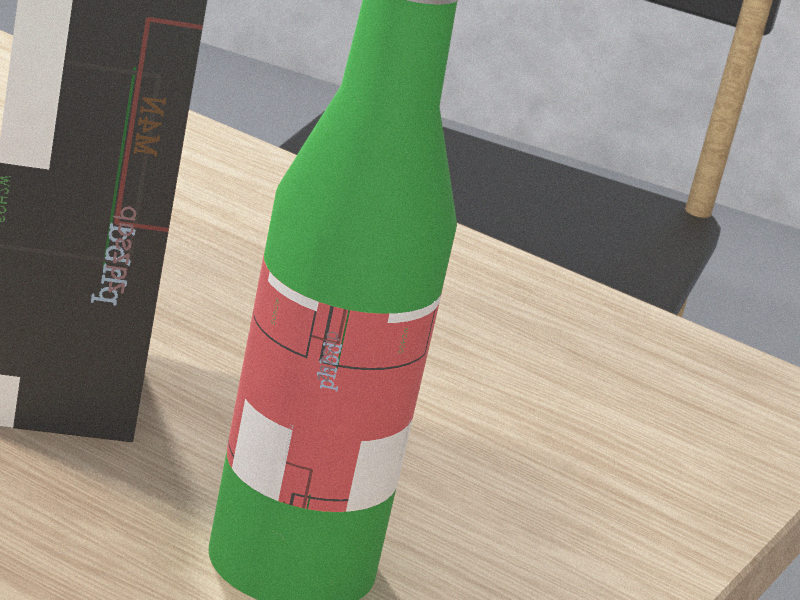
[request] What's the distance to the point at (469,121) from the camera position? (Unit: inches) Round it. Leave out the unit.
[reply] 143
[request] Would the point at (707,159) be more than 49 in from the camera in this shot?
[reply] Yes
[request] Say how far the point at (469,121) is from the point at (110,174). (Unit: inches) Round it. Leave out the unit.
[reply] 114
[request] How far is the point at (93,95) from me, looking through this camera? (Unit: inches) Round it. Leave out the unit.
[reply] 29
